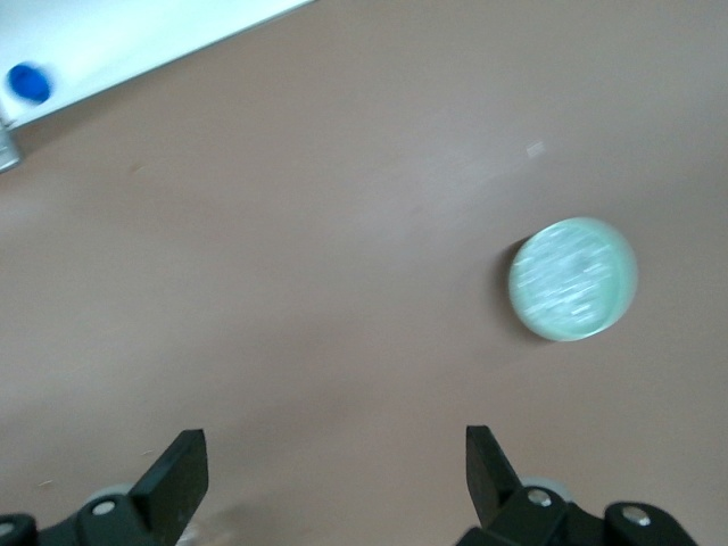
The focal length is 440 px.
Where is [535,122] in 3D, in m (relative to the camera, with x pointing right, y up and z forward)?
(0.207, 0.187, 0.538)

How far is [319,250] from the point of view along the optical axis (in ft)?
1.75

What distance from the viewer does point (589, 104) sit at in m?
0.54

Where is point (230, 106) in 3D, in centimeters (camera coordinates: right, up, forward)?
(-16.3, 20.1, 52.4)

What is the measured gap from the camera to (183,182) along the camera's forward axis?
52.4 cm

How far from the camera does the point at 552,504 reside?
0.10m

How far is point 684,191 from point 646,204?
0.168 ft

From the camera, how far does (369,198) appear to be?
53.3cm

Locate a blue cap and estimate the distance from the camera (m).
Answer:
(24, 82), 0.509 m

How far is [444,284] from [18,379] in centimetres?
52.3

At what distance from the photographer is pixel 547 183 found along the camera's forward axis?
0.54 m

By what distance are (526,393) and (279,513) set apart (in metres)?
0.34

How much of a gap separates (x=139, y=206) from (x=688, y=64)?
2.286ft

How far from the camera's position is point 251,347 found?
0.53 meters

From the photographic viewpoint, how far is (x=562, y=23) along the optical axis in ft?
1.76
